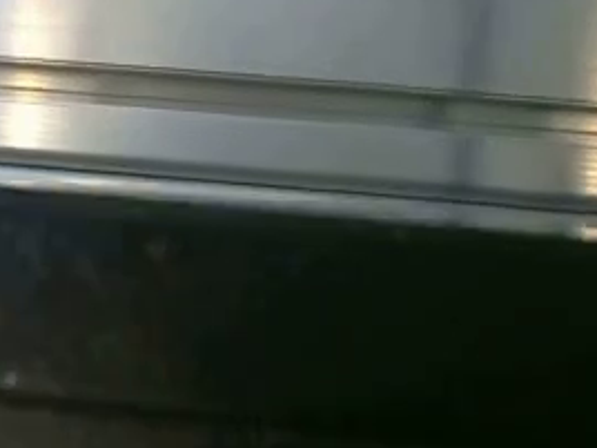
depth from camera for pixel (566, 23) ~22.0 cm.
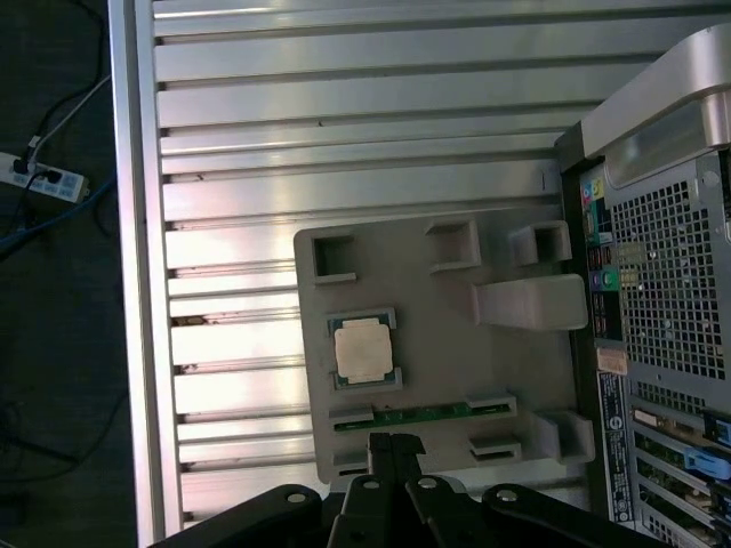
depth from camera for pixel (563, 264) ~37.4 cm.
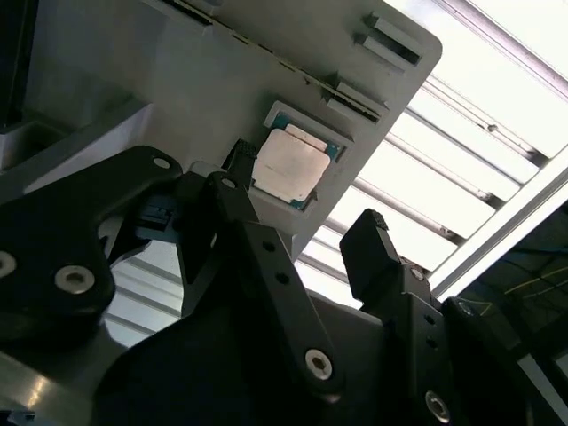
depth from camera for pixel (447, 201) ~26.1 cm.
